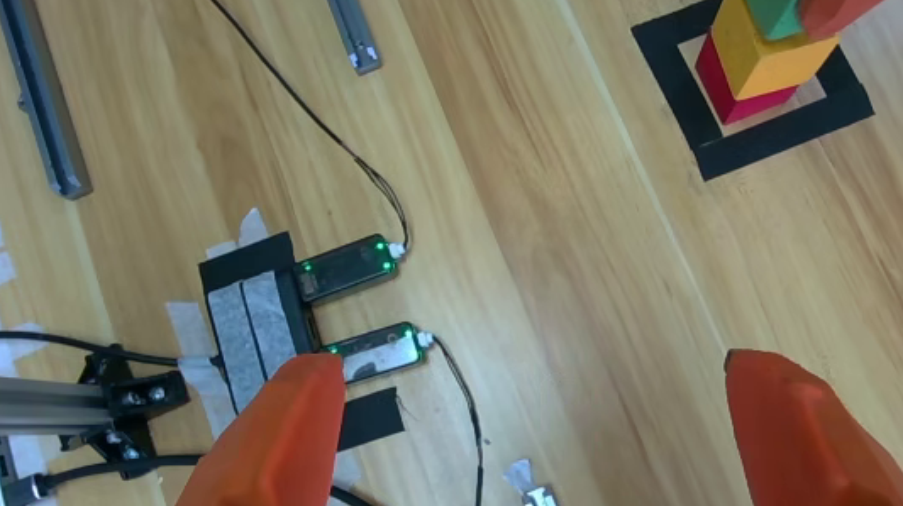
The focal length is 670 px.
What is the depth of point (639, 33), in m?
0.382
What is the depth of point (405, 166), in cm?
38.1
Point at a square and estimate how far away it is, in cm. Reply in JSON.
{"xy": [722, 154], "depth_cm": 36.9}
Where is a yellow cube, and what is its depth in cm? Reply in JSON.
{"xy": [759, 68], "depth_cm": 30.3}
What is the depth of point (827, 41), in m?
0.294
